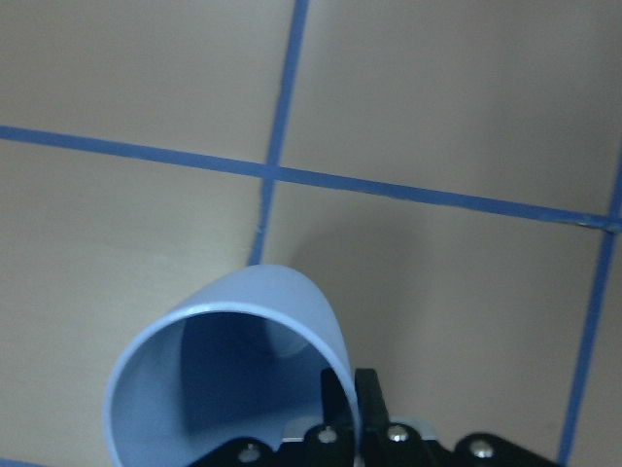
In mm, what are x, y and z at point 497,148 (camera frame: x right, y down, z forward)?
(129, -61, 317)

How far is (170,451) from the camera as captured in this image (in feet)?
0.547

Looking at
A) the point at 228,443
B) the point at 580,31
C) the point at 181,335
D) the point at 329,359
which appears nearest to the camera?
the point at 228,443

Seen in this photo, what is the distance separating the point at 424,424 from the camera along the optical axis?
12.6 cm

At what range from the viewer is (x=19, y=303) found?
1.059 ft

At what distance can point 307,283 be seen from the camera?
246mm

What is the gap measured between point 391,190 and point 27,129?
0.264m

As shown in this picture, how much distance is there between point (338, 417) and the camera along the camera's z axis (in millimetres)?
125

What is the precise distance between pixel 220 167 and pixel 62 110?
4.76 inches

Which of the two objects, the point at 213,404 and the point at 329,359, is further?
the point at 213,404

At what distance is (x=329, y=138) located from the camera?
12.55 inches

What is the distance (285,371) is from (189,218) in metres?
0.136

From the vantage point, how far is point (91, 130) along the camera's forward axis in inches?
12.69

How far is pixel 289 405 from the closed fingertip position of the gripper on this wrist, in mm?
57

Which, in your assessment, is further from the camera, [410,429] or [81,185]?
[81,185]

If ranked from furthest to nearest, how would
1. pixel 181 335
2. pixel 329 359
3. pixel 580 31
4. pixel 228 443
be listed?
pixel 580 31 → pixel 181 335 → pixel 329 359 → pixel 228 443

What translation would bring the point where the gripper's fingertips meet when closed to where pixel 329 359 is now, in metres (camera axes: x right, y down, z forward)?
(-0.007, -0.019, -0.022)

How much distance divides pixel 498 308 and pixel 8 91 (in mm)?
383

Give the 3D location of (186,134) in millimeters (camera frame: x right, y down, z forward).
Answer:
(-91, -72, 321)

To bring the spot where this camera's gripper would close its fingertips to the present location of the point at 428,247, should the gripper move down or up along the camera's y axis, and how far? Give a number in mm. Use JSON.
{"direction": "up", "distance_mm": 49}

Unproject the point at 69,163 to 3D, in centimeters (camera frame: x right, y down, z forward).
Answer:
(-17.5, -5.1, 32.2)

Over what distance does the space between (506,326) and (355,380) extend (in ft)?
0.687

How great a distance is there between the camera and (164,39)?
1.054 ft

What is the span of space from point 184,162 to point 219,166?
0.025 meters

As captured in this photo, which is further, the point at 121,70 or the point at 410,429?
the point at 121,70

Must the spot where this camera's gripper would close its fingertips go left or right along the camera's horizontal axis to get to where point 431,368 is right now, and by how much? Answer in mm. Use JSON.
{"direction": "right", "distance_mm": 71}

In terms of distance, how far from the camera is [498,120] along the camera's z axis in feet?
1.038
